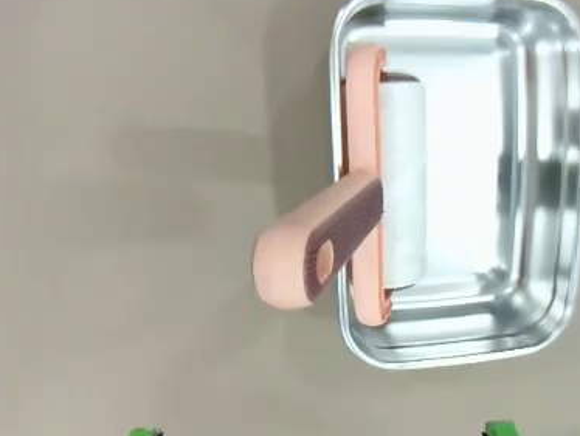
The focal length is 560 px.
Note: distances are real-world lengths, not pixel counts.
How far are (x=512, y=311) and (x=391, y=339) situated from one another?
0.248 ft

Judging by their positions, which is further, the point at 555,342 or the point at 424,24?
the point at 555,342

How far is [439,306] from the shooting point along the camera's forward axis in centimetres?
32.0

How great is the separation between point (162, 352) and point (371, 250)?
148 mm

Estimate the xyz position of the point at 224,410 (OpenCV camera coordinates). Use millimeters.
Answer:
(-42, 119, 335)

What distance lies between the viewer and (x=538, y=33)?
0.877ft

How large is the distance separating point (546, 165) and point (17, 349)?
33.2 centimetres

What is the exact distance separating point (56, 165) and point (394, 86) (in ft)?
0.608

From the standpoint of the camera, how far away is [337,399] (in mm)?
339

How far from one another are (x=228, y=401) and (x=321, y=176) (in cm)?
14.9

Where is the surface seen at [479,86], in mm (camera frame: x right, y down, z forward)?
(106, -76, 300)

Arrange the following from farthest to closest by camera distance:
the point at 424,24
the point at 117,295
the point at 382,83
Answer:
the point at 117,295
the point at 424,24
the point at 382,83

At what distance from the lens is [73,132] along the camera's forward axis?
29.3 cm

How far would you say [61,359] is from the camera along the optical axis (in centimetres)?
32.2

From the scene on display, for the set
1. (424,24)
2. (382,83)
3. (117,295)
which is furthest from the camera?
(117,295)

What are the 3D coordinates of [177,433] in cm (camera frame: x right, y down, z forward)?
(-7.3, 13.6, 33.7)

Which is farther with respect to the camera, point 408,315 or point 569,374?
point 569,374

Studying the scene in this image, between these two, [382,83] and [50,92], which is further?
[50,92]

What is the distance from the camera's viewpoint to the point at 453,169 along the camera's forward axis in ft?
1.019

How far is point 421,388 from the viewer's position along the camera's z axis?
341 mm

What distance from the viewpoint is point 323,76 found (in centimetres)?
29.5

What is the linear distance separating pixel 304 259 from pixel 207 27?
7.25 inches

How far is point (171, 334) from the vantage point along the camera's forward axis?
0.322 m
